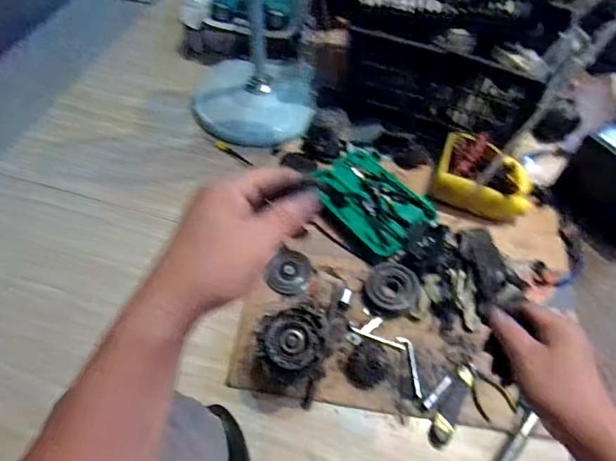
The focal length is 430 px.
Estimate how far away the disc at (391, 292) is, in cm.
93.5
